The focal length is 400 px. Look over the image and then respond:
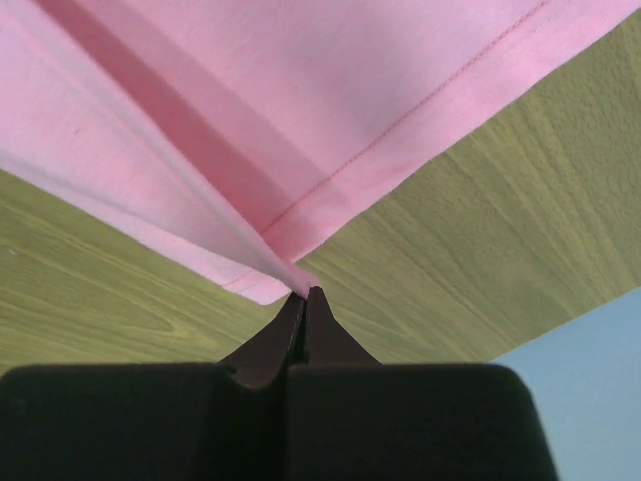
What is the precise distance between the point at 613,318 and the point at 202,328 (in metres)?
0.261

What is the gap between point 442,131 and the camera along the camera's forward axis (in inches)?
5.98

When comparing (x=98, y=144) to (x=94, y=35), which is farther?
(x=98, y=144)

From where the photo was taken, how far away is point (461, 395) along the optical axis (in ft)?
0.106

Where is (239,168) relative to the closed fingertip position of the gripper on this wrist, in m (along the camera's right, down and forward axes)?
(-0.026, -0.048, 0.002)

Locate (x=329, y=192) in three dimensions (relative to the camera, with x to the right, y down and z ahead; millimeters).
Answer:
(3, -21, 165)

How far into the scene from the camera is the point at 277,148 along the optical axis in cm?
14.8

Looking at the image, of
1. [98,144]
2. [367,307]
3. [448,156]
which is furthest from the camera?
[367,307]

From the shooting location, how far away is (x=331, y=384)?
0.109ft

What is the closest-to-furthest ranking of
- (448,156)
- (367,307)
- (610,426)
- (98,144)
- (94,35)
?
(94,35) → (98,144) → (448,156) → (367,307) → (610,426)

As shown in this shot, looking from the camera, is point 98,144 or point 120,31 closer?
point 120,31

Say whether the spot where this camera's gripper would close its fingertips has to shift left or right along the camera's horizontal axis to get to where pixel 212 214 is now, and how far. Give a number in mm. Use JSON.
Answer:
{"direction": "left", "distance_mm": 39}

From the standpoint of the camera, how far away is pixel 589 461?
0.253 metres

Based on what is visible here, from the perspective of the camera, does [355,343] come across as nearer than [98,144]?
Yes

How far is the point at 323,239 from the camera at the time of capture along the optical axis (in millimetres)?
182

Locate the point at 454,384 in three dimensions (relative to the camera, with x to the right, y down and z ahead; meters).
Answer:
(0.011, 0.012, 0.033)

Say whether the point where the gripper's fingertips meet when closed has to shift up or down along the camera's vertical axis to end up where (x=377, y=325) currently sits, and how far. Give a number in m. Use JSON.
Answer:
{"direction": "down", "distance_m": 0.030}

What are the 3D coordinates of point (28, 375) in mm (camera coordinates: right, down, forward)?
(-26, 12, 34)

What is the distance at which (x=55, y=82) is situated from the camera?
12.2cm

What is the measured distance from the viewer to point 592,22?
0.433ft

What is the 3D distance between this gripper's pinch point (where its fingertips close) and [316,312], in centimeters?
3.4

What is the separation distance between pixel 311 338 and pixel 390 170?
90 mm

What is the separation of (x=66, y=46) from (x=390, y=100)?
0.103 metres

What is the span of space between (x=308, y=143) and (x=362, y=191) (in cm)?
3.2

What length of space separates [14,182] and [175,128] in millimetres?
64

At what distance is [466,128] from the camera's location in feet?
0.501
